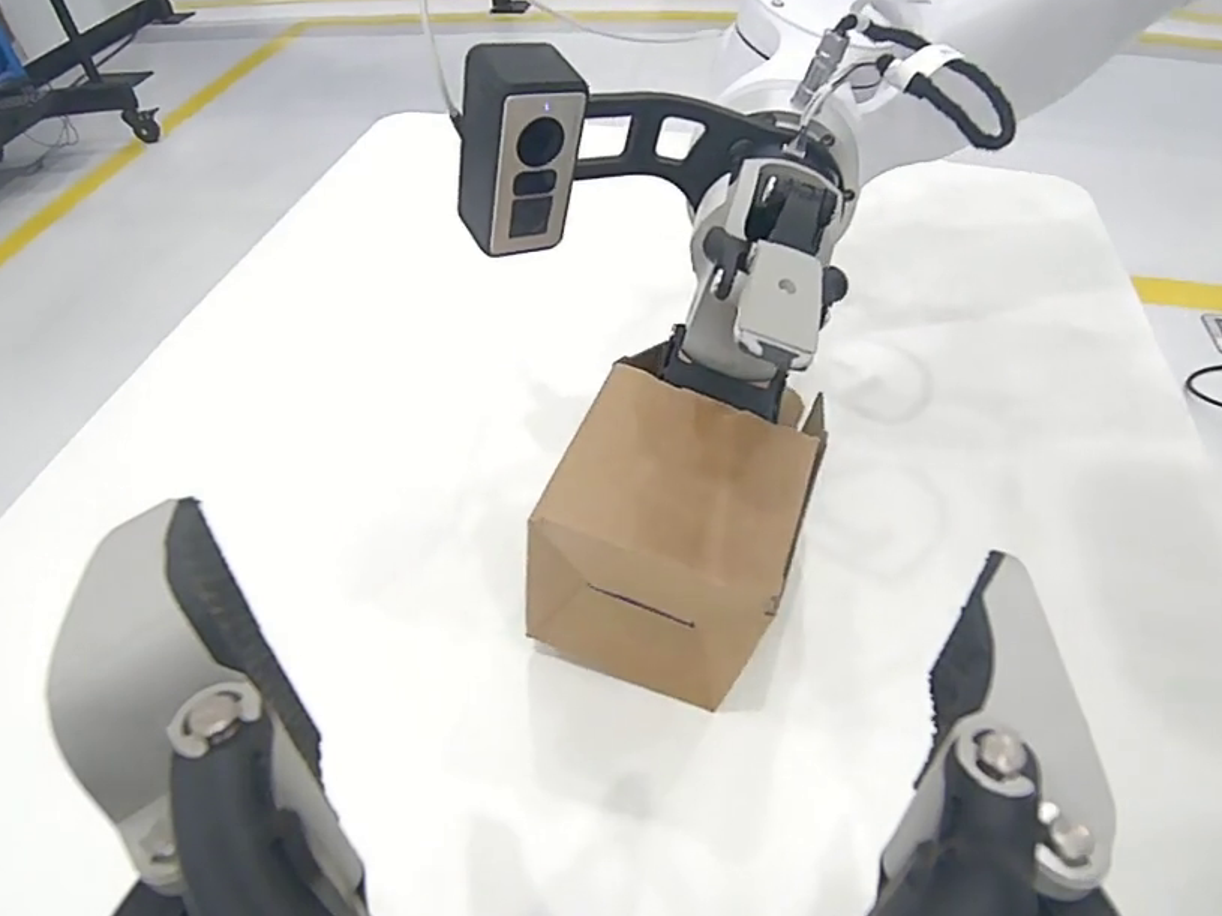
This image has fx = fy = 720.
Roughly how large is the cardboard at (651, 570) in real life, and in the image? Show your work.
Actual span: about 11.0 cm
Endpoints: (617, 676), (708, 398)
Span in the image = sqrt((708 - 617)^2 + (676 - 398)^2) = 293 px
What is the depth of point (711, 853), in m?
0.243
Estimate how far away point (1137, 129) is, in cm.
196.4
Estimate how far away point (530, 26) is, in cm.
263.2
